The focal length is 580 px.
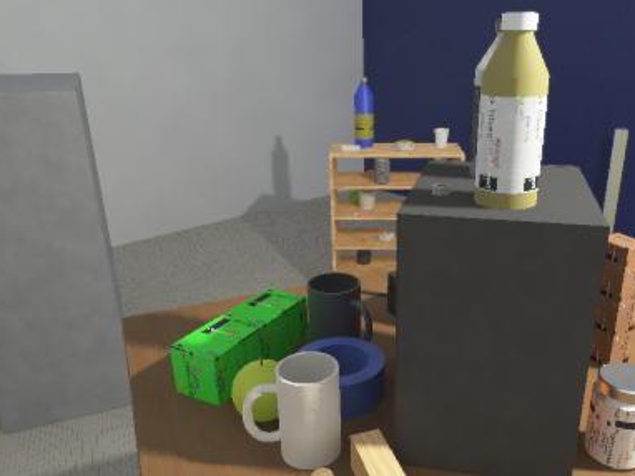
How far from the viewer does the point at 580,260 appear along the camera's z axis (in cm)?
47.3

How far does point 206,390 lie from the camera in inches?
28.52

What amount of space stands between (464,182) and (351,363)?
0.291 m

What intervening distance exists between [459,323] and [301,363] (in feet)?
0.628

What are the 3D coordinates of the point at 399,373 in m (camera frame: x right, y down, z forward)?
(0.081, 0.134, 0.563)

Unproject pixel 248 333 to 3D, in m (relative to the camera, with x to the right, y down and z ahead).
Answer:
(-0.087, 0.123, 0.755)

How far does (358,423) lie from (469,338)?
0.211 m

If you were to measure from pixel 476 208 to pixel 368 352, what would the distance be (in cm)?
28.5

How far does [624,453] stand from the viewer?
0.552 meters

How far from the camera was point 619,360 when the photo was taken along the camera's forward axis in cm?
74.1

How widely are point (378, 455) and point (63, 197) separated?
5.235 feet

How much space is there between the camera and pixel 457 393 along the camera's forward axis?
1.806 ft

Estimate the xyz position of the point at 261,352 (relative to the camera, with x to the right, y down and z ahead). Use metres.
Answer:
(-0.073, 0.152, 0.779)

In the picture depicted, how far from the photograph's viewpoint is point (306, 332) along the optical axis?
2.849 ft

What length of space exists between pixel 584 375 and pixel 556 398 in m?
0.036

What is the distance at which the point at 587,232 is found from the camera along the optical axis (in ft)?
1.521

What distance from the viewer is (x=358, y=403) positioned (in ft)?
2.216

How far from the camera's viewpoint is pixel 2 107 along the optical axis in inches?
69.50
